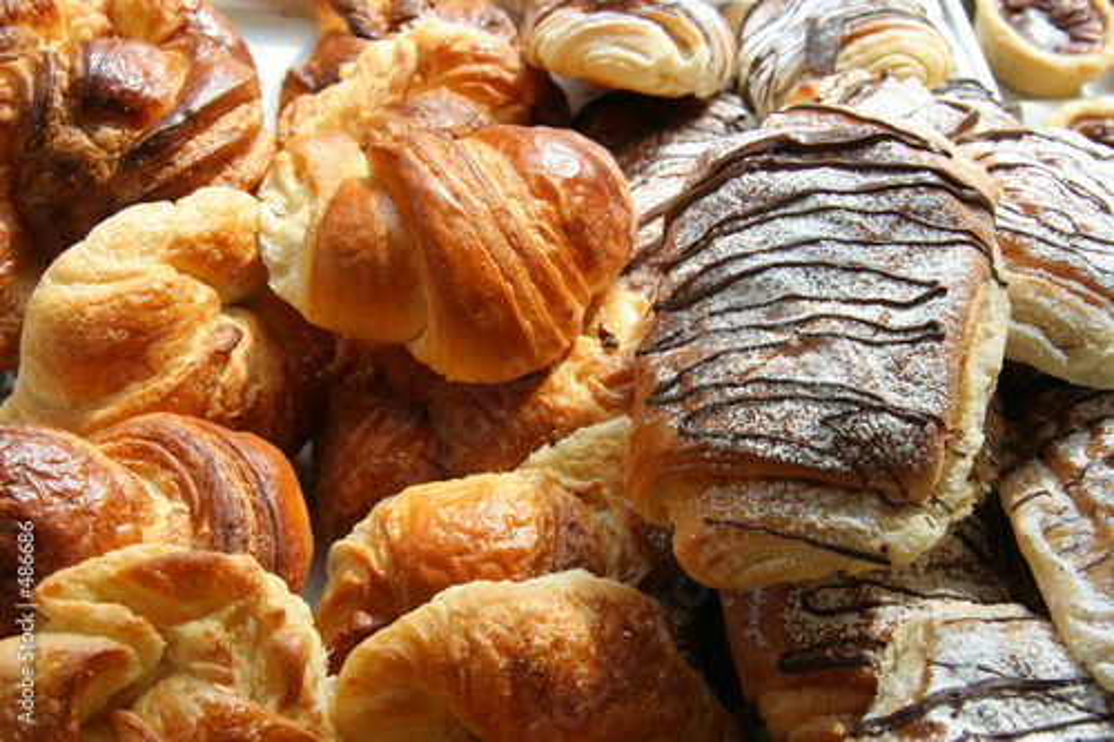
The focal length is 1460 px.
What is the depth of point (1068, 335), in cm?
36.4
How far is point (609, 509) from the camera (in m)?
0.384
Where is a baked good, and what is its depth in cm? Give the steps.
Location: (821, 350)
Opposite edges: (758, 582), (878, 119)
Apparent span = √((878 − 758)² + (582 − 119)²) = 478 px
Physical span ≈ 11.0 cm
Depth = focal length × physical span / apparent span = 1460 × 11.0 / 478 = 33.6 cm
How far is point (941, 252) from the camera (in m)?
0.344
